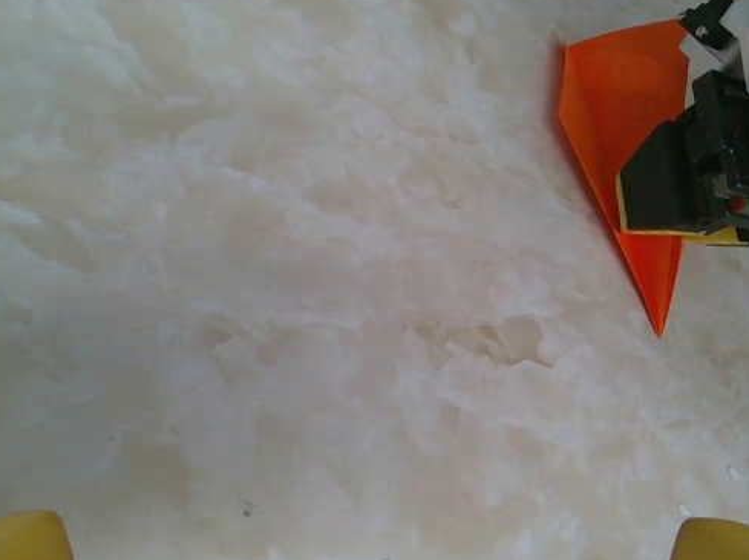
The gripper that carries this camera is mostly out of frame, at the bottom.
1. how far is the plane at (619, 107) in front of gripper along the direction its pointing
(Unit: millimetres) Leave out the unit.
324
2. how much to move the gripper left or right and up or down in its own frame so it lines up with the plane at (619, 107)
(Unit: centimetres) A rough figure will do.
right 15; up 3
